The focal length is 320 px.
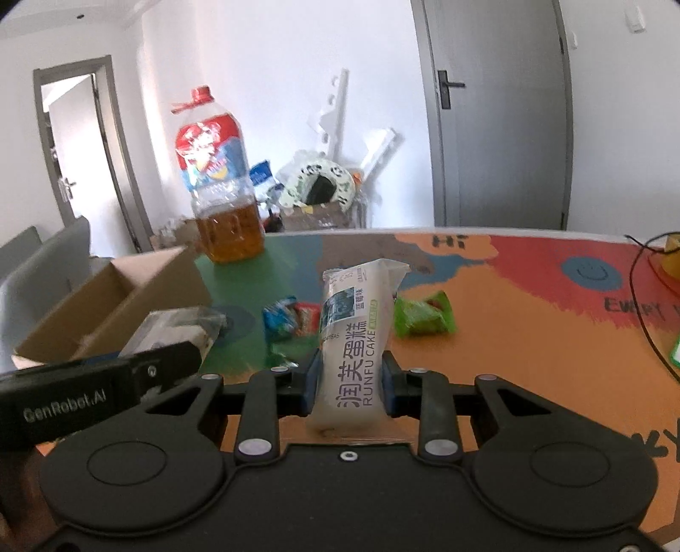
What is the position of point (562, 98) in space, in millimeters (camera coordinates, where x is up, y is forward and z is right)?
(1020, 1260, 1195)

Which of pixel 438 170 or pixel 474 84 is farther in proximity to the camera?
pixel 438 170

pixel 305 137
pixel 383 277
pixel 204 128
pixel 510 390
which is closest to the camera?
pixel 510 390

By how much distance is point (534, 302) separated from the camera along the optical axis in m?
0.304

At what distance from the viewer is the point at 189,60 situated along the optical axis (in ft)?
5.590

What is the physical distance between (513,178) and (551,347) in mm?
1712

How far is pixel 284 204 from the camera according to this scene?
5.723ft

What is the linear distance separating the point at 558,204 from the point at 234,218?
1874mm

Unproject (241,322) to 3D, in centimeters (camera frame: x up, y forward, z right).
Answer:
(-5.1, 35.4, -12.6)

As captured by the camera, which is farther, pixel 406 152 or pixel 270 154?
pixel 270 154

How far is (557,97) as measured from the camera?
1.268m

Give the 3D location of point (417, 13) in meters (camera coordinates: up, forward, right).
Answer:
(1.470, 1.258, 0.379)

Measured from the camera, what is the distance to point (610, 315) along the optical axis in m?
0.257

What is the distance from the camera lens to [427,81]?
4.833 feet

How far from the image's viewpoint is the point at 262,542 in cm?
3.3

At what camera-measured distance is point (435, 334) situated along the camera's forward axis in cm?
29.2

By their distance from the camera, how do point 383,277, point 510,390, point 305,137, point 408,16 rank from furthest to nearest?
point 305,137 → point 408,16 → point 383,277 → point 510,390

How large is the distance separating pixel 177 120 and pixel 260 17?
105.4cm

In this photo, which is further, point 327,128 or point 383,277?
point 327,128

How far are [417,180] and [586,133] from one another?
3.463 ft

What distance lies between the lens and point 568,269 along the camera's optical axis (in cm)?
34.6

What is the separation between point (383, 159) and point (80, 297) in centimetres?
176.5

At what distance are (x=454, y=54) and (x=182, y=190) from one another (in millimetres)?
2272
